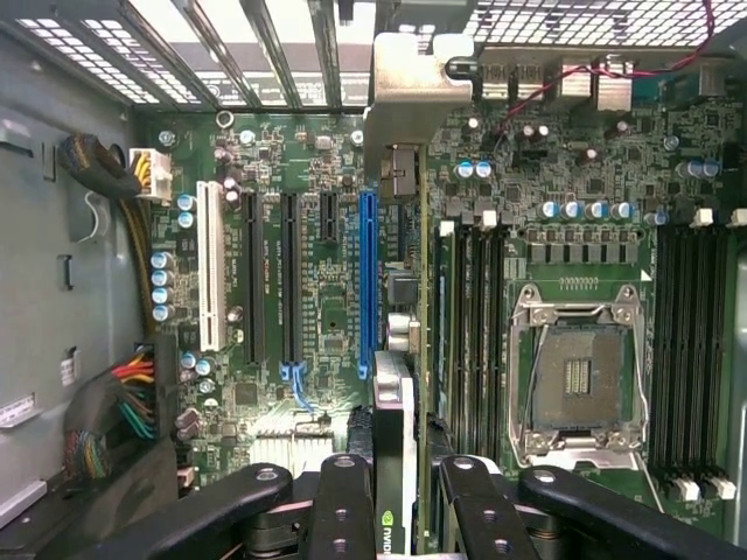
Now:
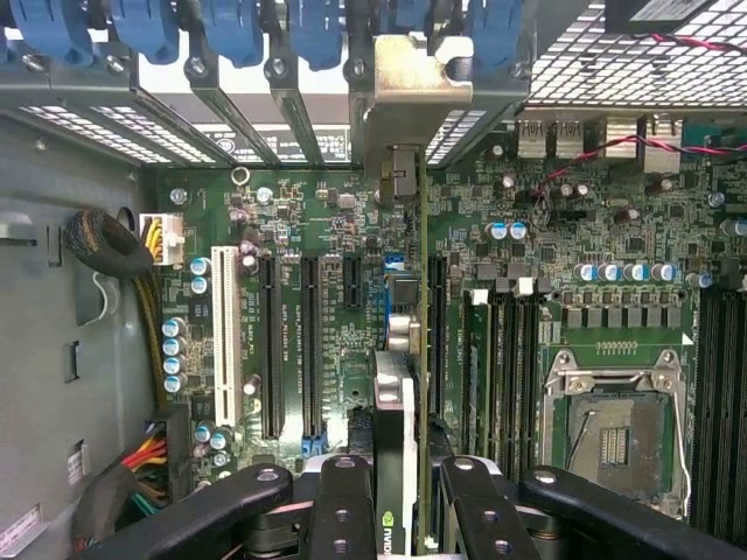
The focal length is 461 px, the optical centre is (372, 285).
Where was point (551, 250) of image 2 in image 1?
[516, 189]
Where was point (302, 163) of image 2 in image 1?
[283, 107]
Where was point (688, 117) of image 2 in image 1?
[638, 59]
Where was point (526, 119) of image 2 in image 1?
[489, 63]
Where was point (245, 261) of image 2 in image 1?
[229, 196]
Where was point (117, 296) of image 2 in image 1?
[108, 220]
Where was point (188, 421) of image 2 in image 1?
[175, 350]
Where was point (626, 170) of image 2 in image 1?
[586, 115]
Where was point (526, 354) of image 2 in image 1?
[493, 288]
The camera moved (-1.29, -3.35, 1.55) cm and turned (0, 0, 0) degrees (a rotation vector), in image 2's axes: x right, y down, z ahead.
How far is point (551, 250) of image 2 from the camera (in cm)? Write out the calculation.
In image 1: (516, 189)
Lens distortion: small
Corrected for the turn = (516, 189) rotated by (0, 0, 0) degrees = (516, 189)
Disparity in y = 189 − 250 = -61 px
Pixels from centre = 189 − 285 = -96 px
Depth = (focal length × move down − pixels from centre × move ahead) ÷ disparity = (461 × (-3.35) − (-96) × 1.55) ÷ (-61) = (-1544.35 − (-148.8)) ÷ (-61) = -1395.55 ÷ (-61) = 22.9 cm
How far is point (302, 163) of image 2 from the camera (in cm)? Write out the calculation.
In image 1: (283, 107)
Lens distortion: small
Corrected for the turn = (283, 107) rotated by (0, 0, 0) degrees = (283, 107)
Disparity in y = 107 − 163 = -56 px
Pixels from centre = 107 − 285 = -178 px
Depth = (focal length × move down − pixels from centre × move ahead) ÷ disparity = (461 × (-3.35) − (-178) × 1.55) ÷ (-56) = (-1544.35 − (-275.9)) ÷ (-56) = -1268.45 ÷ (-56) = 22.7 cm
